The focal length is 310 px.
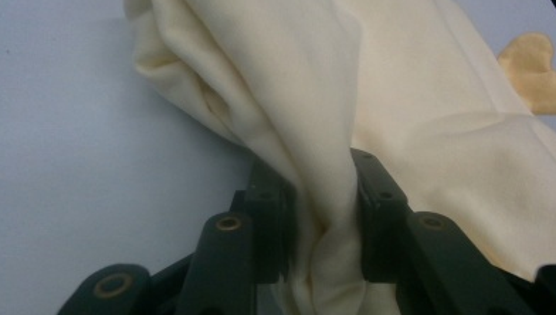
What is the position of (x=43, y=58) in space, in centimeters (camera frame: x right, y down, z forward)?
(-7.0, -2.9, 9.2)

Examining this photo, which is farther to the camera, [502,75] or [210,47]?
[502,75]

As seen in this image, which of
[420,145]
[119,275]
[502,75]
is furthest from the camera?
[502,75]

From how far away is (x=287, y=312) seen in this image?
0.278 ft

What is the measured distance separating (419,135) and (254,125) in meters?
0.063

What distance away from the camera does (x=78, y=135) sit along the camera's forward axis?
90 mm

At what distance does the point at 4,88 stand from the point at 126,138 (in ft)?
0.108

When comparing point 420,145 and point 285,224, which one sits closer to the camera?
point 285,224

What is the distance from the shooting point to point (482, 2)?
251 mm

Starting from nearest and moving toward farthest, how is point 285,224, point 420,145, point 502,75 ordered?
point 285,224, point 420,145, point 502,75

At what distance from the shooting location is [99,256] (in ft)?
0.273

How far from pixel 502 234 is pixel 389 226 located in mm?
44

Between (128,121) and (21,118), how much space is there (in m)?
0.026

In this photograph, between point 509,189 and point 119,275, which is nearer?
point 119,275

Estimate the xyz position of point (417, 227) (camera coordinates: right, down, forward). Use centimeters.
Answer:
(3.0, 1.5, 6.6)

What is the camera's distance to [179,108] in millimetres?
104

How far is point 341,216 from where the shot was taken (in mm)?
78

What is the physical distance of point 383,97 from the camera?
112 mm

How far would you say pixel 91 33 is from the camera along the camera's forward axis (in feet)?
0.329

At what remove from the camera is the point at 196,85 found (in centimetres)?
8.1

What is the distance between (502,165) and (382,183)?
0.156 feet

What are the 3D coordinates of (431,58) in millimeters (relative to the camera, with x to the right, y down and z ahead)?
(63, -41, 125)
